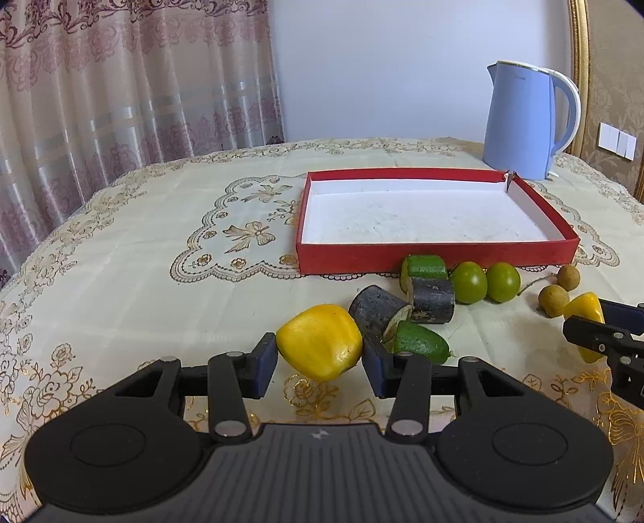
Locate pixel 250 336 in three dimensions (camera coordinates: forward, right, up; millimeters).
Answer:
(227, -54, -54)

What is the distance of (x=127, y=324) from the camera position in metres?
0.241

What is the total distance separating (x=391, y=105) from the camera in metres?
1.144

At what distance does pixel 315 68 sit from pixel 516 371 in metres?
1.366

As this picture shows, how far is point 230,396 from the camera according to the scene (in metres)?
0.073

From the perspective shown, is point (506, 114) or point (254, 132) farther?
point (254, 132)

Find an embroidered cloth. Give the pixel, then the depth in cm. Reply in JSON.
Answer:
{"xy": [161, 262], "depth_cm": 32.1}

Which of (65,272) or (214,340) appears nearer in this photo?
(214,340)

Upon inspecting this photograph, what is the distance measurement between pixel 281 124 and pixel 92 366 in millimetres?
1395

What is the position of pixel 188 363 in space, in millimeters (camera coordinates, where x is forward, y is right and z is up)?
(206, -100, -73)

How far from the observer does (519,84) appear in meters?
0.386

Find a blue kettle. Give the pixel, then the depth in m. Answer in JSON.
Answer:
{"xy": [523, 121], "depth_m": 0.420}

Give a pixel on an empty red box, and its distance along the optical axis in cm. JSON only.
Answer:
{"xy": [436, 215], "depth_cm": 35.5}

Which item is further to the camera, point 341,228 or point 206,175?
point 206,175

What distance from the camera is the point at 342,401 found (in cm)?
17.8

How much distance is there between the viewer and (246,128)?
1227 mm

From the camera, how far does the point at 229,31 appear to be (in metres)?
0.922

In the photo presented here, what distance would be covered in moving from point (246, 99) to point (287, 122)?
248 millimetres

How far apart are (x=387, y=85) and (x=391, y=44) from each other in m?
0.189

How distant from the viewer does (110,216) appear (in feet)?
1.486
